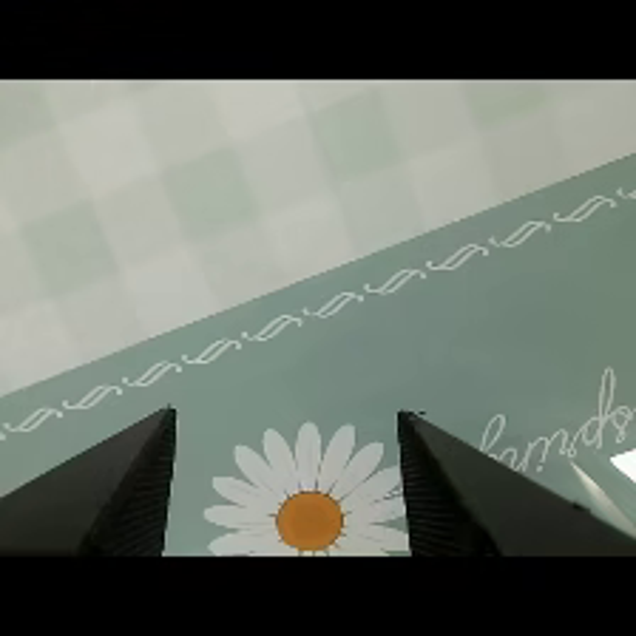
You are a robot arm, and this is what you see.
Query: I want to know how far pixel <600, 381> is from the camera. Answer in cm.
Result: It's about 38.1 centimetres away.
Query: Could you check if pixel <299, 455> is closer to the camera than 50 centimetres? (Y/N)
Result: Y.
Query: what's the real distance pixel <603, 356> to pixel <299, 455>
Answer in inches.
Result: Straight line: 7.0 inches.
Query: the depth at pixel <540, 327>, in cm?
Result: Roughly 37.3 centimetres from the viewpoint.
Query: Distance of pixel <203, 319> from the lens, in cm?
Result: Maybe 36.2 centimetres.
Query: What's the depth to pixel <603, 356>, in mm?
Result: Roughly 378 millimetres from the viewpoint.
